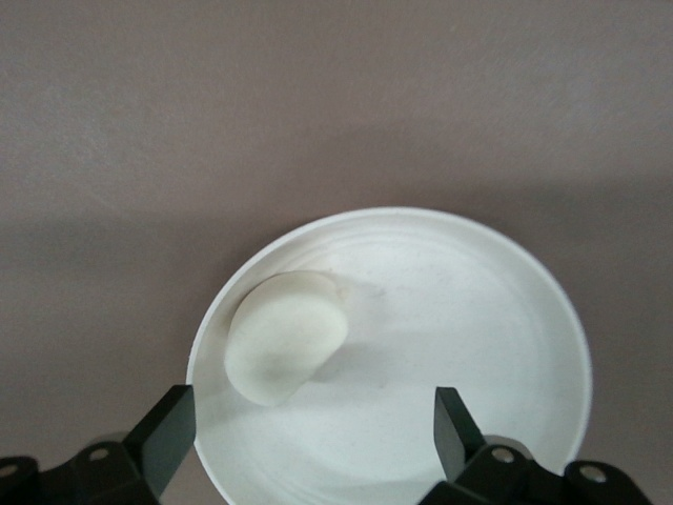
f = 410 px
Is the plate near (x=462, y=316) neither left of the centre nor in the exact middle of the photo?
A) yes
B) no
A
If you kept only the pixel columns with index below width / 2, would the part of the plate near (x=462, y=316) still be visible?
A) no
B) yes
A
